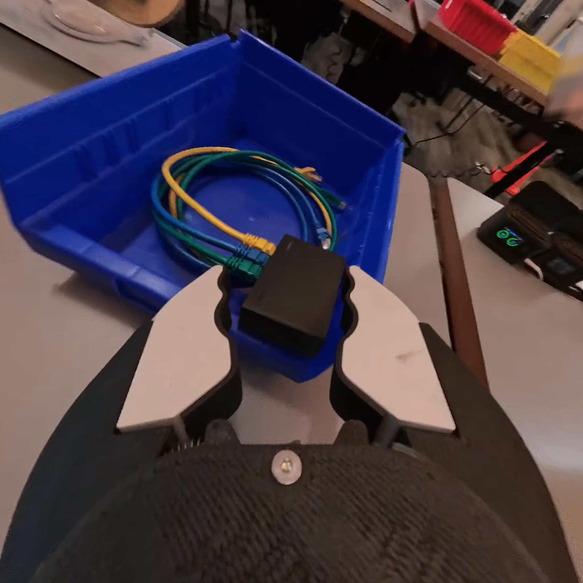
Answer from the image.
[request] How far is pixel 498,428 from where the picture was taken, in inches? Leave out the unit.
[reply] 2.5
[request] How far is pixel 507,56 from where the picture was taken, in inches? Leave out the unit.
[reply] 44.3
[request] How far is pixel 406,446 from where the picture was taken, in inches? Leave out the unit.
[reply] 2.4
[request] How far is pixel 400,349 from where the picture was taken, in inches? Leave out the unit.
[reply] 3.2
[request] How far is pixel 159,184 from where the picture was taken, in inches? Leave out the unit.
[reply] 9.0
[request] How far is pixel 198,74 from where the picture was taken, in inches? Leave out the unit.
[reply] 9.2
